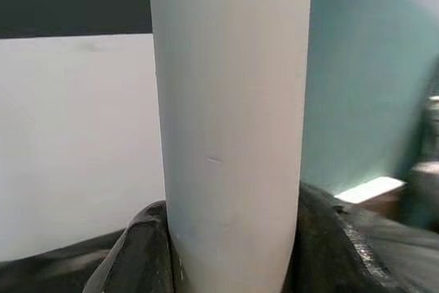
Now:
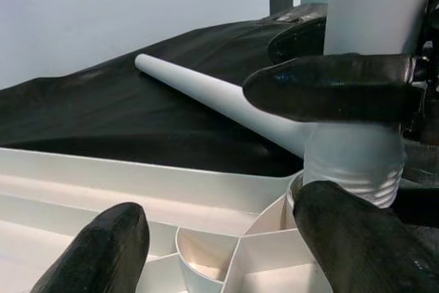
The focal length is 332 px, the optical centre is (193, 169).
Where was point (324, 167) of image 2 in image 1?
out of view
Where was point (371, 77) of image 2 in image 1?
out of view
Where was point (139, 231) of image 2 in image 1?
on the gripper
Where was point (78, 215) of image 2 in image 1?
out of view
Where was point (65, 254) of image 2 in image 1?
on the gripper
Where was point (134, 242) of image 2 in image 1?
on the gripper
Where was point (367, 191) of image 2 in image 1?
out of view
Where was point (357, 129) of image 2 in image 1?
out of view
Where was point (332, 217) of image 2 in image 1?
on the gripper
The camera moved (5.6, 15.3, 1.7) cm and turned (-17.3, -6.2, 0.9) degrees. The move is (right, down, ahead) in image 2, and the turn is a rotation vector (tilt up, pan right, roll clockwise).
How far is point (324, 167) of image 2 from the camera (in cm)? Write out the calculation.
In image 1: out of view, so can't triangulate
Depth by eye ≈ 14.9 cm
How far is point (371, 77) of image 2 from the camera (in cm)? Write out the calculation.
In image 1: out of view, so can't triangulate
Depth by eye ≈ 11.3 cm
